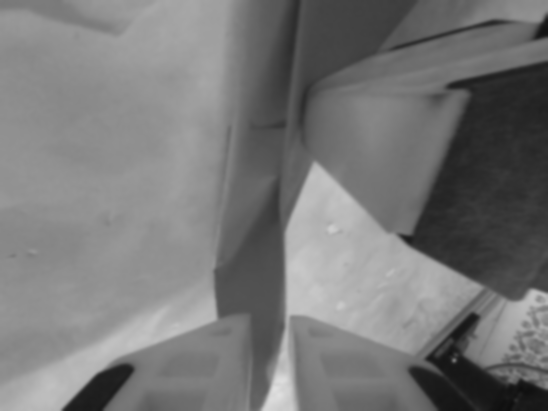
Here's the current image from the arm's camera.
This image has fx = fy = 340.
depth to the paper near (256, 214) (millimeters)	104
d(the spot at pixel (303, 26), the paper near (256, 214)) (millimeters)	53
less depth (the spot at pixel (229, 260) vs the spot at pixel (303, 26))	spot at pixel (303, 26)
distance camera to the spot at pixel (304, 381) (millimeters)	62
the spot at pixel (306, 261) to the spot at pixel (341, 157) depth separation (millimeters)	54
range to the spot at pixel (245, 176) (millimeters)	96
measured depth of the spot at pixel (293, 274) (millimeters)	136
